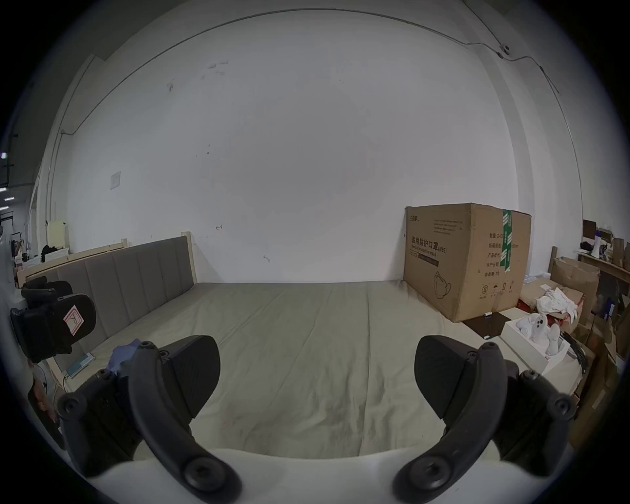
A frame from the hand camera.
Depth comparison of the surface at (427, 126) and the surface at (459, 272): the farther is the surface at (427, 126).
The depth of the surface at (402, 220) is 1.135 meters.
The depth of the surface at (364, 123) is 1.009 meters.
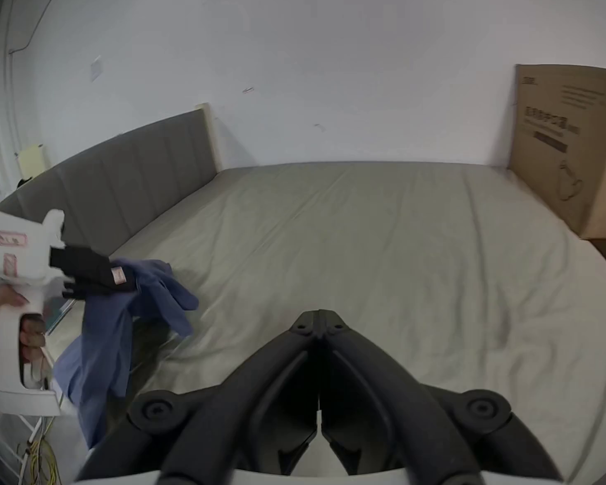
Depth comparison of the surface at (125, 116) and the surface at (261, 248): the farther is the surface at (125, 116).
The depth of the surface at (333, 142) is 1.014 meters.
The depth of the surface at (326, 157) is 1.067 meters.
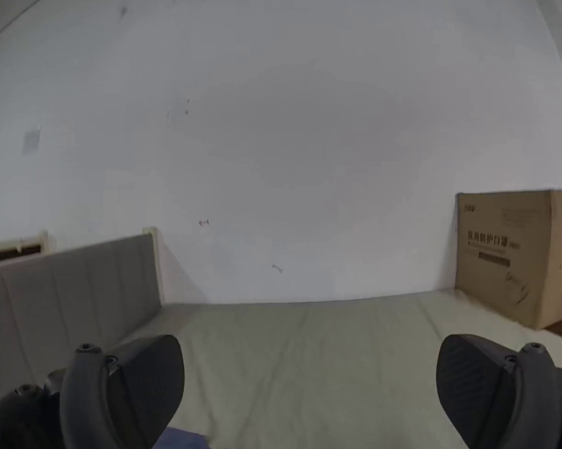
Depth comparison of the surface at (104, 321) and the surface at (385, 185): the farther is the surface at (385, 185).
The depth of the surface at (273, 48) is 1.117 meters.
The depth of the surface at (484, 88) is 1.040 meters.
